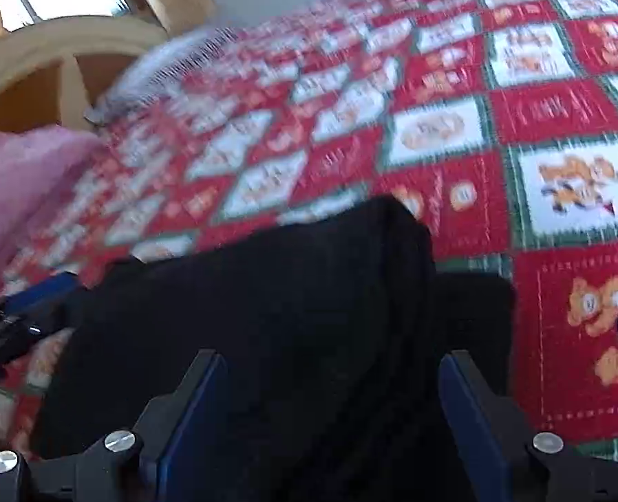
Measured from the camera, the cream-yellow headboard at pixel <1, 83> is 105cm away.
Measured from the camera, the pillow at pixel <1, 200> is 73cm away.
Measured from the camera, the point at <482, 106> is 31cm away.
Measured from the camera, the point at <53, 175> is 84cm away.
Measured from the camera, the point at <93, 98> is 140cm away.
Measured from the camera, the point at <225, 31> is 148cm away.
